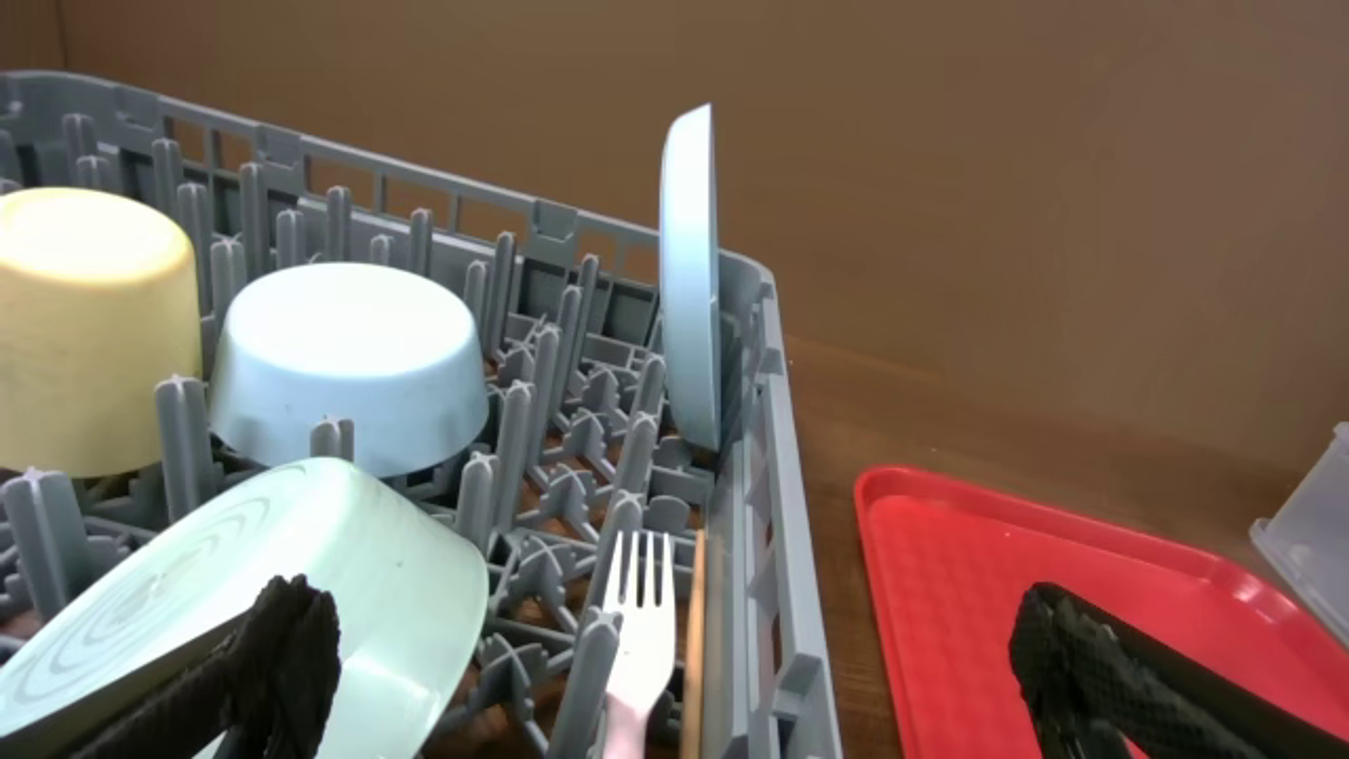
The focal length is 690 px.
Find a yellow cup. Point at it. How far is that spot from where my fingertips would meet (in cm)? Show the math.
Where the fingertips would meet: pixel (667, 623), depth ~ 9.5 cm
Yellow cup: pixel (100, 334), depth ~ 22.2 cm
Forward = object depth - fingertip depth = 22.2 - 9.5 = 12.7 cm
Right of the fingertips ~ -18.8 cm
Down from the fingertips ~ -4.9 cm
Straight-line distance = sqrt(forward**2 + right**2 + down**2) = sqrt(12.7**2 + (-18.8)**2 + (-4.9)**2) = 23.2 cm
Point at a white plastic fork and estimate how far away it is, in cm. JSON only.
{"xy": [643, 660], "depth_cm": 21.5}
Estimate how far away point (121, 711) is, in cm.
6.2
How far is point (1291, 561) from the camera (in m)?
0.484
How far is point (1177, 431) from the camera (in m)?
0.649
